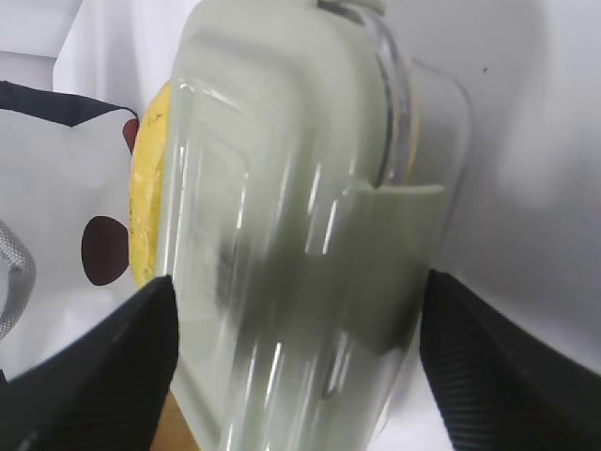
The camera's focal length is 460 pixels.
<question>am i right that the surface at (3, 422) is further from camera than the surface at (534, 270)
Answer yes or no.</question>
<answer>no</answer>
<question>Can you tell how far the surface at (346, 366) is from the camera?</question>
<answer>10.6 centimetres</answer>
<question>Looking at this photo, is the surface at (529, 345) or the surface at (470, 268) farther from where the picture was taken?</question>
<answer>the surface at (470, 268)</answer>
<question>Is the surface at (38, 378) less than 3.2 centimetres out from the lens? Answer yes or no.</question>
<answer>no</answer>
